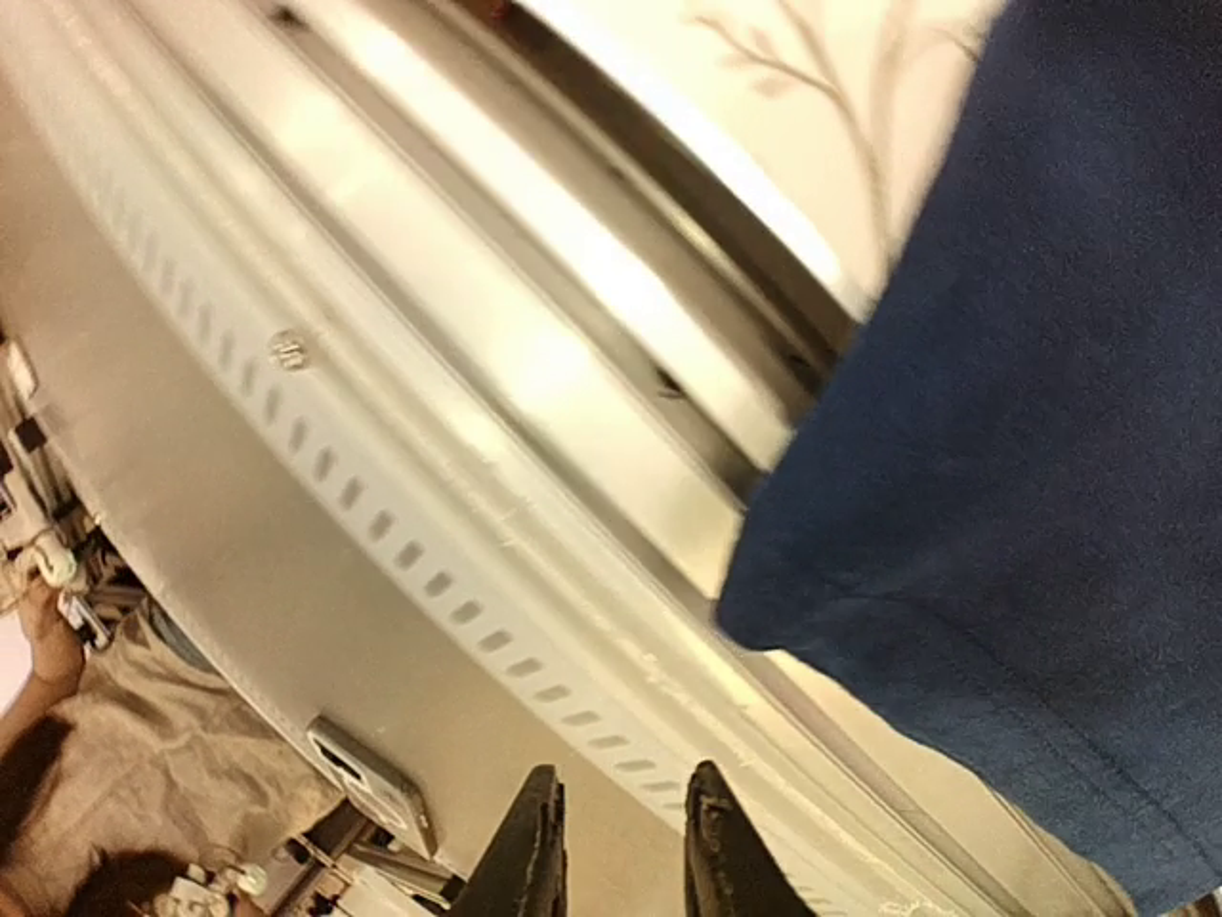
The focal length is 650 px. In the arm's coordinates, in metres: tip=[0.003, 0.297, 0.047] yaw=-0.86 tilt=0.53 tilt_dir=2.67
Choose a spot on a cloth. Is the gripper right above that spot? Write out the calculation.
Cloth: pixel (982, 539)
Spot straight below the gripper: (709, 636)
Gap right in the picture: about 0.040 m
Gap up in the picture: about 0.036 m
Picture right, in the arm's axes = (cos(yaw), sin(yaw)) = (cos(-0.86), sin(-0.86)) = (0.652, -0.758)
Picture up, in the arm's axes = (-sin(yaw), cos(yaw)) = (0.758, 0.652)
Move = gap right * picture right + gap up * picture up = 0.040 * (0.652, -0.758) + 0.036 * (0.758, 0.652) = (0.053, -0.007) m
Target = tip + move = (0.003, 0.297) + (0.053, -0.007) = (0.056, 0.290) m
Distance to move = sqrt(0.053^2 + (-0.007)^2) = 0.053 m
Lined up (within 0.02 m)? 0.053 >= 0.02, so no
